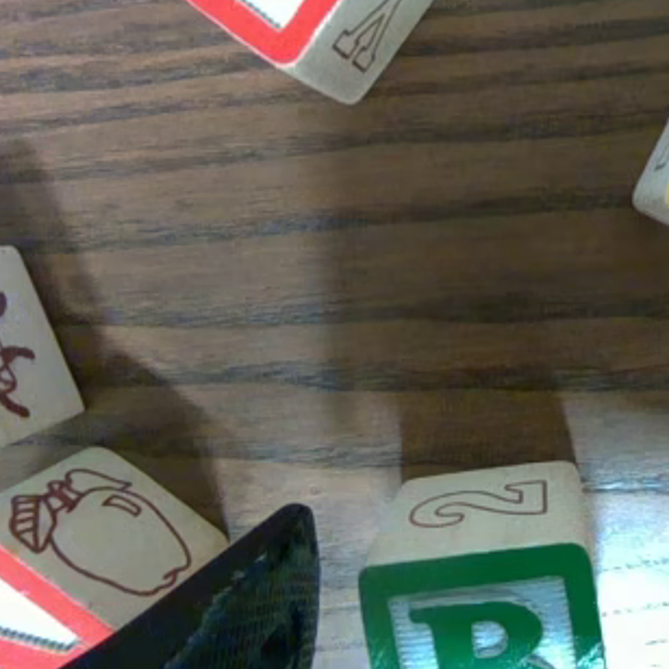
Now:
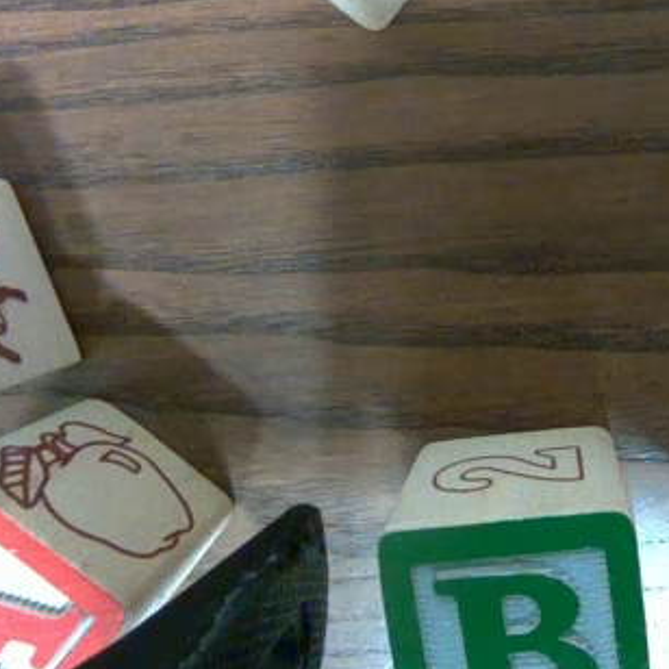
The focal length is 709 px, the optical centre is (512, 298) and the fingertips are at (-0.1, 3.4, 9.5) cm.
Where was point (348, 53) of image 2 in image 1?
[326, 124]
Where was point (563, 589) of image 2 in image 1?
[527, 615]
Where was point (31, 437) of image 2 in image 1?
[39, 486]
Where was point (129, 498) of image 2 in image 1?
[130, 540]
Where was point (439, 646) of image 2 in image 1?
out of view
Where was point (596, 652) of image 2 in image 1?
out of view
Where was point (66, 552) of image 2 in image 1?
[73, 593]
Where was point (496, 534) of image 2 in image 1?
[465, 566]
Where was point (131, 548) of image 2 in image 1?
[133, 587]
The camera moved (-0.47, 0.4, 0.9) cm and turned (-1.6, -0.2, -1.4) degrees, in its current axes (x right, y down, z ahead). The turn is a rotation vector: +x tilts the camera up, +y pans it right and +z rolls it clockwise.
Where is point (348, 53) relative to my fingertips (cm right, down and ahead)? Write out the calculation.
In image 1: (326, 124)
Lens distortion: small
Without the rotation = (326, 124) rotated by (1.6, 0.2, 1.4) degrees = (332, 99)
Parallax in y = 99 - 53 = 46 px
Pixels from centre = 99 - 298 = -199 px
Depth = (focal length * move down - pixels from centre * move ahead) / parallax = (709 * 0.4 - (-199) * 0.9) / 46 = (283.6 - (-179.1)) / 46 = 462.7 / 46 = 10.1 cm
Right of the camera = (x - centre x) * depth / focal length = (348 - 512) * 10.1 / 709 = -2.3 cm
Down from the camera = (y - centre y) * depth / focal length = (53 - 298) * 10.1 / 709 = -3.5 cm
Offset = (right, down, depth) - fingertips = (-2.3, -3.5, 10.1) - (-0.1, 3.4, 9.5) = (-2.2, -6.9, 0.6) cm
Would closing now pinch that exact spot? no
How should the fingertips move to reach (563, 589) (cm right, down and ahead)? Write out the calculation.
In image 1: (527, 615)
Lens distortion: small
Without the rotation = (527, 615) rotated by (1.6, 0.2, 1.4) degrees = (522, 592)
Parallax in x = 522 - 563 = -41 px
Pixels from centre = 522 - 512 = 10 px
Depth = (focal length * move right - pixels from centre * move ahead) / parallax = (709 * (-0.47) - 10 * 0.9) / (-41) = (-333.23 - 9) / (-41) = -342.23 / (-41) = 8.3 cm
Right of the camera = (x - centre x) * depth / focal length = (563 - 512) * 8.3 / 709 = 0.6 cm
Down from the camera = (y - centre y) * depth / focal length = (589 - 298) * 8.3 / 709 = 3.4 cm
Offset = (right, down, depth) - fingertips = (0.6, 3.4, 8.3) - (-0.1, 3.4, 9.5) = (0.7, 0.0, -1.2) cm
Would closing now pinch that exact spot? yes
